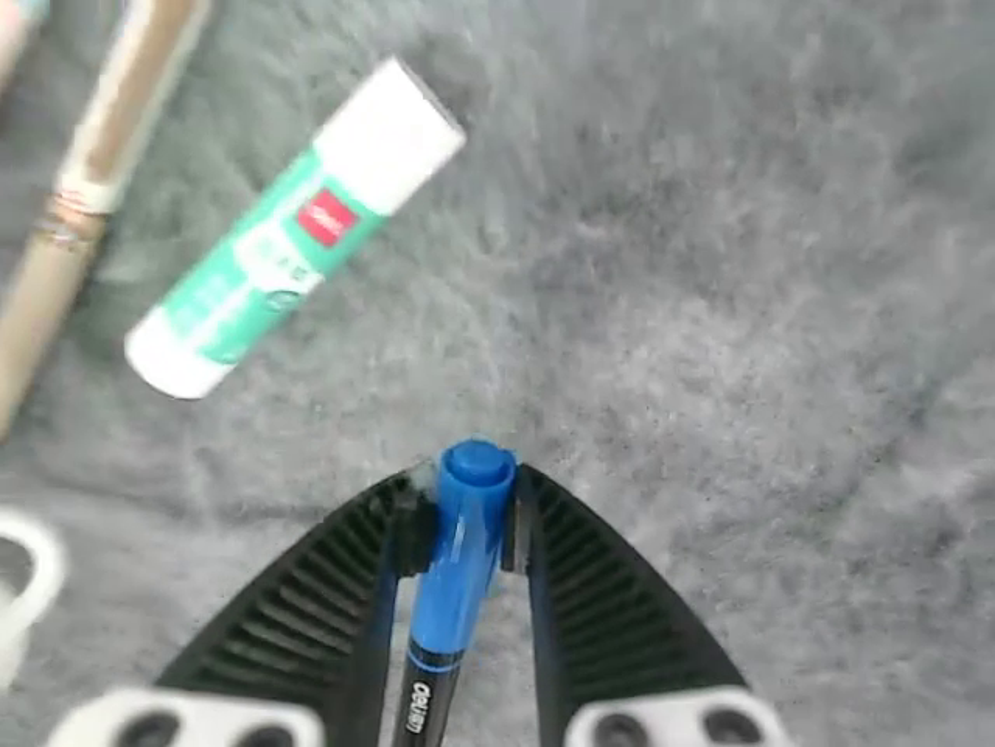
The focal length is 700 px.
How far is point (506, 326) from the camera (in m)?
0.164
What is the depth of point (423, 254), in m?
0.158
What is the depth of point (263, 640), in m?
0.087
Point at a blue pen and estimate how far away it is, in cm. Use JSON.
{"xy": [451, 585], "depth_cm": 12.9}
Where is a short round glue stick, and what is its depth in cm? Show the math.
Position in the image: (288, 232)
Edges: (262, 195), (334, 270)
Size in pixels = √((334 - 262)² + (270 - 195)²) = 104 px
Real size ≈ 2.0 cm
Distance = focal length × real size / size in pixels = 700 × 2.0 / 104 = 13.5 cm
